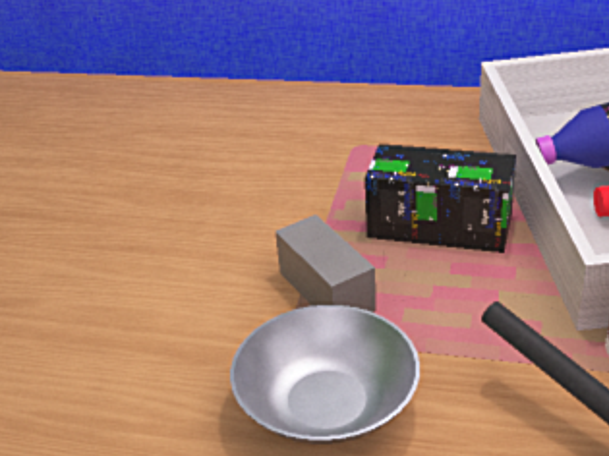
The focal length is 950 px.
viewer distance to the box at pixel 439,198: 93.4 centimeters
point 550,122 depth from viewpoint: 113.9 centimeters
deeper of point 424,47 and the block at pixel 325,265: point 424,47
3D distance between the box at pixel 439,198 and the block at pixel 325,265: 14.2 centimeters
